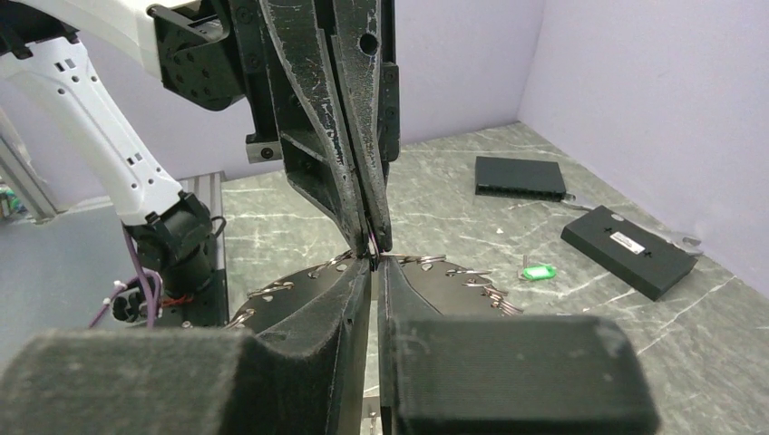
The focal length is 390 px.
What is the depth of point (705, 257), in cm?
60.2
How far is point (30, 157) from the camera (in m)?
0.654
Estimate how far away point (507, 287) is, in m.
0.562
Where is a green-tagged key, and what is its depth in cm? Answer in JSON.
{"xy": [538, 272], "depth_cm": 57.8}
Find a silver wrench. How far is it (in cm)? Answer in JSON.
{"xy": [679, 239], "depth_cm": 63.0}
